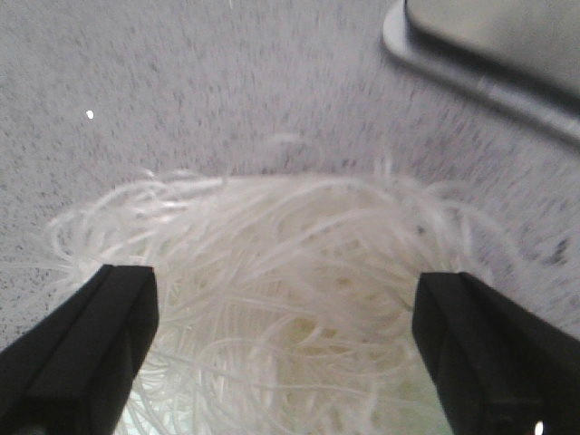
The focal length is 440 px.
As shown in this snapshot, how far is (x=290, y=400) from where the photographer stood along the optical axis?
18.1 centimetres

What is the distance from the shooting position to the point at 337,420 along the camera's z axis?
176 millimetres

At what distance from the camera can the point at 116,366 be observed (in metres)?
0.081

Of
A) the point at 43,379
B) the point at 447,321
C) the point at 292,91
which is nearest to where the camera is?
the point at 43,379

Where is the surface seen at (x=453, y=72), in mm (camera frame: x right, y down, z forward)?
(77, -60, 213)

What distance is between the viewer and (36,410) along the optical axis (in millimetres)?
65

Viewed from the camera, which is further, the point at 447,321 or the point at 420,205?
the point at 420,205

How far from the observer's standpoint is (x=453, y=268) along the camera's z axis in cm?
20.0

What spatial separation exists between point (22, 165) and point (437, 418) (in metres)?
0.277

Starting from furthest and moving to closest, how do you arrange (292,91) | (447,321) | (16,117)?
1. (16,117)
2. (292,91)
3. (447,321)

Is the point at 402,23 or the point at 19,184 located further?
the point at 19,184

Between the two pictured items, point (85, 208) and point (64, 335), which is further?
point (85, 208)

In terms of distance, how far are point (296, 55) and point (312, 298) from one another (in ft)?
0.489

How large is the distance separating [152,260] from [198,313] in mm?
40

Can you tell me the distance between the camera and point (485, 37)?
0.202 metres

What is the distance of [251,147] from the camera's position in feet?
0.822

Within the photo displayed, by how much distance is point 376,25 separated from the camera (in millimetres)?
262

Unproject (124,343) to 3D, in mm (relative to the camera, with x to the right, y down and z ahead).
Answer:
(-32, 28, 85)

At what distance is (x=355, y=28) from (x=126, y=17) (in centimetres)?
16.5

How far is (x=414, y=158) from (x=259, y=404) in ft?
0.444

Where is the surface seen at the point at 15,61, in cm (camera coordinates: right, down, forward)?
(-20.1, -9.9, 32.7)

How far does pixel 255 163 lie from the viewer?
24.6 cm
